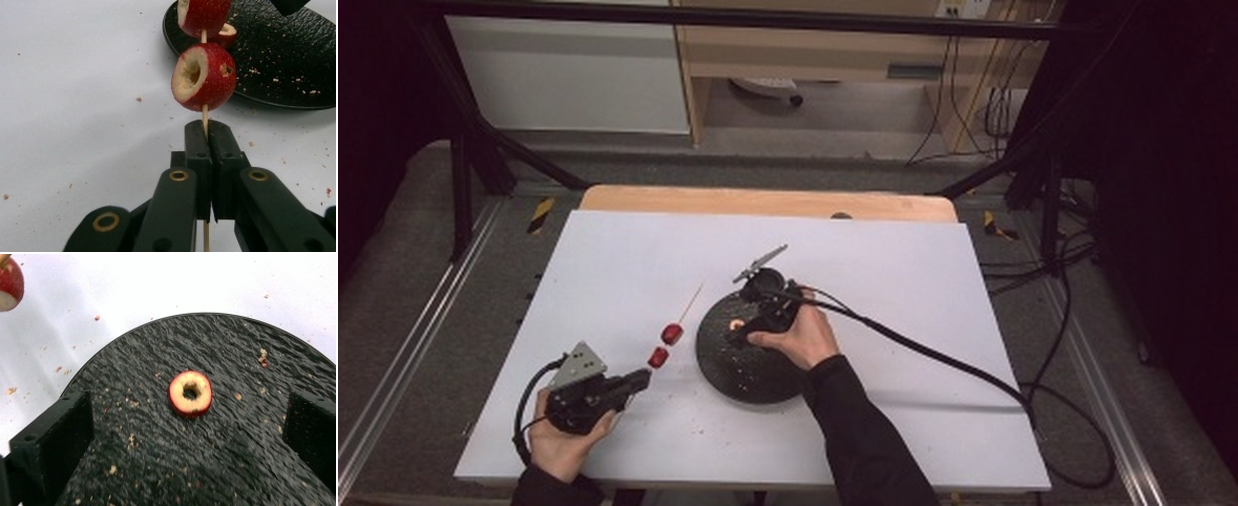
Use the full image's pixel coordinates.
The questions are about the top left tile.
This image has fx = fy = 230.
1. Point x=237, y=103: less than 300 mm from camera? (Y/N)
Y.
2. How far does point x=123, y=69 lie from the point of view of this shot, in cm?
About 21.3 cm.
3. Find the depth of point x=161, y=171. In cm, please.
About 15.3 cm.
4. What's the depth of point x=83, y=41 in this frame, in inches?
About 9.2 in.
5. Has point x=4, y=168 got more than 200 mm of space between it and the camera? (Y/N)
N.
